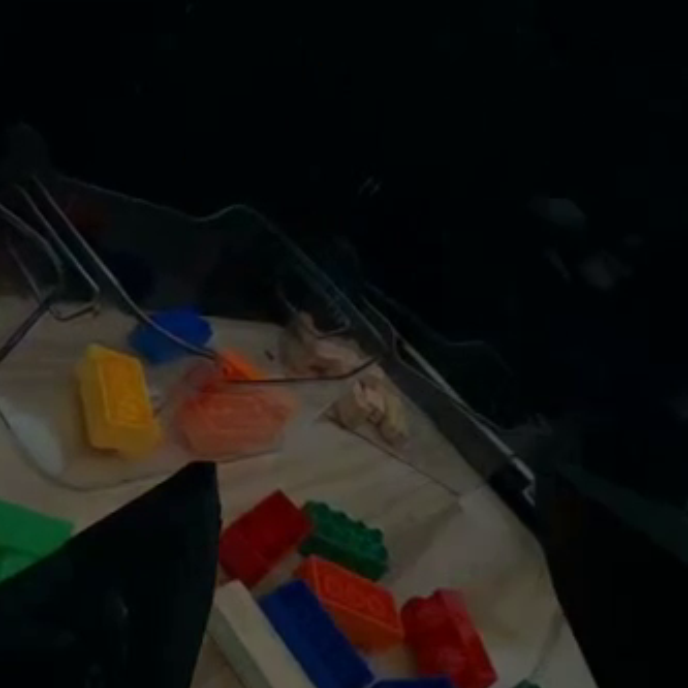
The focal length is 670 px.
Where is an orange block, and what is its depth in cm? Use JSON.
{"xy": [356, 600], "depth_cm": 38.7}
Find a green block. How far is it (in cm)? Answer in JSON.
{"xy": [344, 538], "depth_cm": 42.9}
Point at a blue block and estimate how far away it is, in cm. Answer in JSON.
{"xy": [333, 664], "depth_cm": 33.5}
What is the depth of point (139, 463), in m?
0.39
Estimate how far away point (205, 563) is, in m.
0.09
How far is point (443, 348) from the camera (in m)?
0.80
